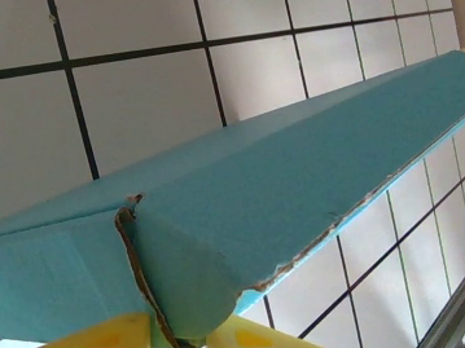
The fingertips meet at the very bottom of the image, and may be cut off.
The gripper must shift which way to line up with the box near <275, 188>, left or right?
Right.
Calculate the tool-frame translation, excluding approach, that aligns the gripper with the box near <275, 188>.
1.9 centimetres right; 2.1 centimetres up.
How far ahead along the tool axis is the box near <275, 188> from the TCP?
1.9 centimetres.
